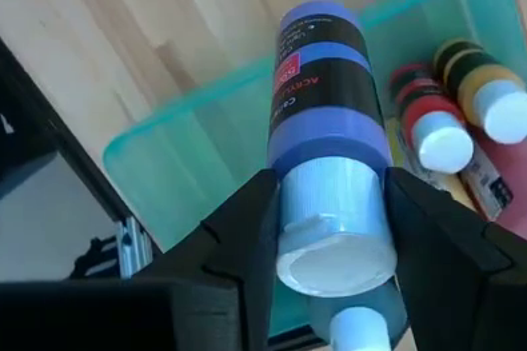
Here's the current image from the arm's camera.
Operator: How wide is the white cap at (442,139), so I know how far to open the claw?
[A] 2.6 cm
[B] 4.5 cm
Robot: [A] 2.6 cm
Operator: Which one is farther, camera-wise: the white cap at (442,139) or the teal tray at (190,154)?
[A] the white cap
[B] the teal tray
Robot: [B] the teal tray
